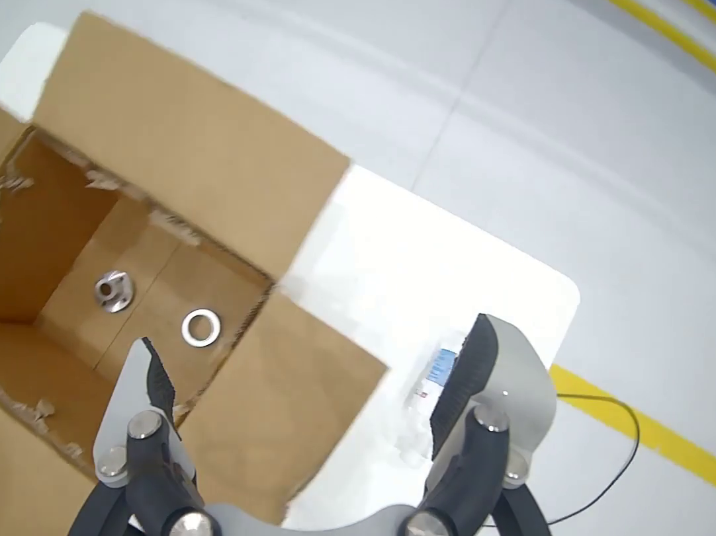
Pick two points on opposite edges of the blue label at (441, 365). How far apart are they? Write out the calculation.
Actual size: about 4.7 cm
Edges: (435, 383), (448, 349)
Size in pixels = sqrt((448 - 435)^2 + (383 - 349)^2) = 36 px
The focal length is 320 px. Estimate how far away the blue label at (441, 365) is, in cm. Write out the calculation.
Distance = focal length * actual size / size in pixels = 320 * 4.7 / 36 = 41.8 cm
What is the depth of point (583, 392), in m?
0.978
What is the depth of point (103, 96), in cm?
27.9
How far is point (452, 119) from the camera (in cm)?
109.7
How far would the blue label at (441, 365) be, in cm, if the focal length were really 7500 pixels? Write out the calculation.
Distance = focal length * actual size / size in pixels = 7500 * 4.7 / 36 = 979.2 cm
